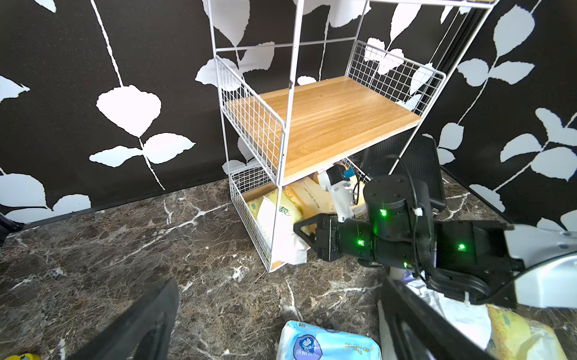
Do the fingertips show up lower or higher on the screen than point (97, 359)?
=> higher
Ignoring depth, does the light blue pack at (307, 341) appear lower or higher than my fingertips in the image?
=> lower
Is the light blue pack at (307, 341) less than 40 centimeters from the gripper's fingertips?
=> yes
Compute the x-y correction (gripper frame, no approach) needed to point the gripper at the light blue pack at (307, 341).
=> right by 3.6 centimeters and down by 25.3 centimeters
